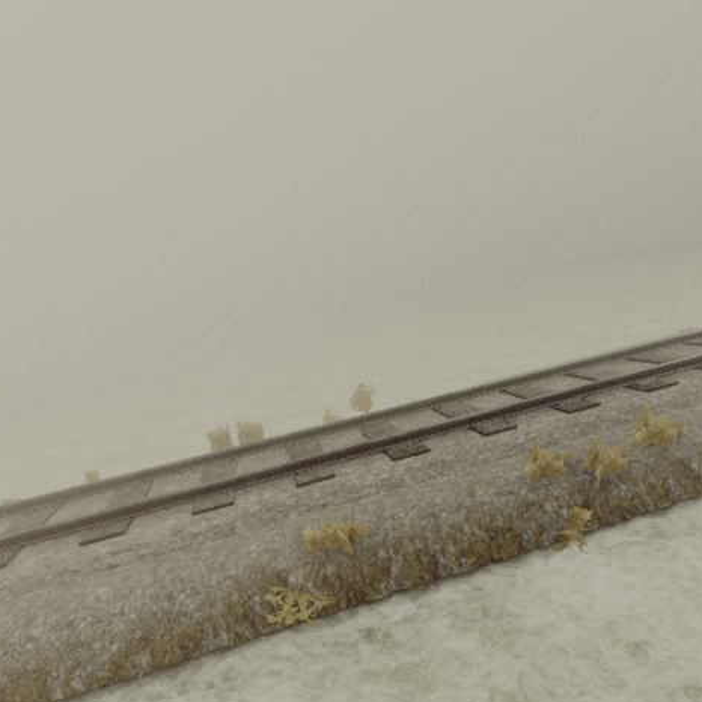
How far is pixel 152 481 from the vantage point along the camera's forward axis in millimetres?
7932

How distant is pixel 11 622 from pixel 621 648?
613cm

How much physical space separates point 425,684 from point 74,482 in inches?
487

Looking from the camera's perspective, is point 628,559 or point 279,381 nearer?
point 628,559

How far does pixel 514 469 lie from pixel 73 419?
74.8 ft

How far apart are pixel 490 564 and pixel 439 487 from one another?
1111mm

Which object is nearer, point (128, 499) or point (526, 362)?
point (128, 499)

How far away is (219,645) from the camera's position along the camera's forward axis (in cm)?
459

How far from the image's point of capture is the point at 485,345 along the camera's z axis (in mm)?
22545

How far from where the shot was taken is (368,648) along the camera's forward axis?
469 cm

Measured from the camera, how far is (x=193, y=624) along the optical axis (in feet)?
15.3

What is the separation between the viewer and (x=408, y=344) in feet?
89.8

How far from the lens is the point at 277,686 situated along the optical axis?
446 centimetres

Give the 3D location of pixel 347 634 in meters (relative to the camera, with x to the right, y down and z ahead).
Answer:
(-0.04, 2.93, 4.74)

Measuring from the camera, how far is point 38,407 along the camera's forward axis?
29.0 m

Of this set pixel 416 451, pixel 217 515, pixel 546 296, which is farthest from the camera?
pixel 546 296

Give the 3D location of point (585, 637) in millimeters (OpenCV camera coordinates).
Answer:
(2320, 2857, 4597)

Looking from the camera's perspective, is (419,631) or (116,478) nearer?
(419,631)

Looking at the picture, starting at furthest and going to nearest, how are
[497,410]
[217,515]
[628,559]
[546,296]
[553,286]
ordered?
1. [553,286]
2. [546,296]
3. [497,410]
4. [217,515]
5. [628,559]

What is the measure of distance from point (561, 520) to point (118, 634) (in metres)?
4.90

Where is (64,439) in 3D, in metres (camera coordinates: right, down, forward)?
(-11.48, 3.59, 18.94)
